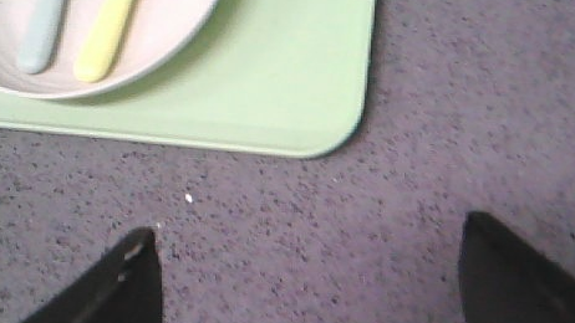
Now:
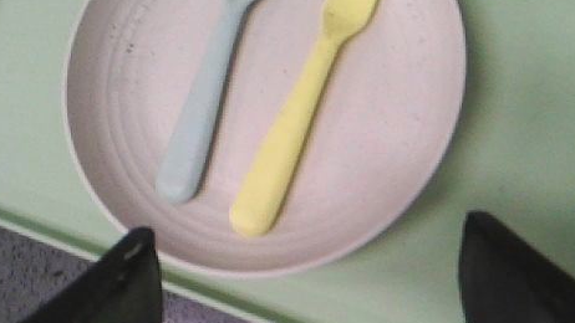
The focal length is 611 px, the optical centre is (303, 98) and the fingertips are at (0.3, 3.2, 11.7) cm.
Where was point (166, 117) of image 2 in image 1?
[22, 20]
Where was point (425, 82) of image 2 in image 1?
out of view
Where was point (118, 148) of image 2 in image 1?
out of view
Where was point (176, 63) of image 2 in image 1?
out of view
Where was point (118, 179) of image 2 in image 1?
out of view
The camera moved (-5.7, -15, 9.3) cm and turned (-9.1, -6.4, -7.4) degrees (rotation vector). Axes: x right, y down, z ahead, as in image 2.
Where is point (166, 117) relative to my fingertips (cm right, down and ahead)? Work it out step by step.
Match in image 1: (22, 20)
Lens distortion: small
With the camera's turn undone = (22, 20) rotated by (9.1, 6.4, 7.4) degrees = (110, -107)
Shift in y = -107 - 117 = -224 px
Pixels from centre = -107 - 98 = -205 px
Depth = (focal length · move down - pixels from centre · move ahead) / shift = (611 · (-15) - (-205) · 9.3) / (-224) = (-9165 - (-1906.5)) / (-224) = -7258.5 / (-224) = 32.4 cm
Right of the camera = (x - centre x) · depth / focal length = (166 - 303) · 32.4 / 611 = -7.3 cm
Down from the camera = (y - centre y) · depth / focal length = (117 - 98) · 32.4 / 611 = 1.0 cm
From the fingertips = (right, down, depth) - fingertips = (-7.3, 1.0, 32.4) - (0.3, 3.2, 11.7) = (-7.6, -2.2, 20.7) cm
Is that point where the fingertips would close? no
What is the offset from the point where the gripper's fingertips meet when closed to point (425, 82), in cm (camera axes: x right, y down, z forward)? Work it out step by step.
Match in image 1: out of view, so can't triangulate
Depth ≈ 29.4 cm
Right of the camera = (x - centre x) · depth / focal length = (425 - 303) · 29.4 / 611 = 5.9 cm
Down from the camera = (y - centre y) · depth / focal length = (82 - 98) · 29.4 / 611 = -0.8 cm
From the fingertips = (right, down, depth) - fingertips = (5.9, -0.8, 29.4) - (0.3, 3.2, 11.7) = (5.6, -4.0, 17.7) cm
Is that point where the fingertips would close? no
